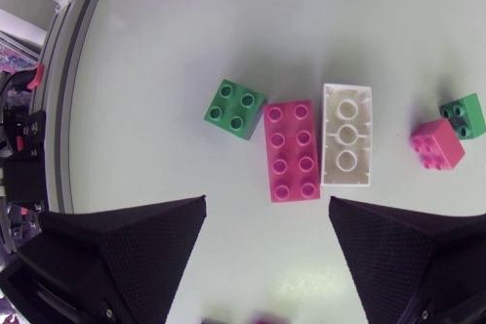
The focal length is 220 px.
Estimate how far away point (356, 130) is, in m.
0.13
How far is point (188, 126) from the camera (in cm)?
16.5
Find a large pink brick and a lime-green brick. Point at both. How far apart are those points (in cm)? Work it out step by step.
Large pink brick: pixel (289, 116), depth ≈ 13.8 cm
Lime-green brick: pixel (234, 111), depth ≈ 14.2 cm
Difference across the image ≈ 3.5 cm
Depth difference = 14.2 - 13.8 = 0.4 cm
Total distance = √(difference across the image² + depth difference²) = √(3.5² + 0.4²) = 3.5 cm
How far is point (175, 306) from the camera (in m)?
0.16
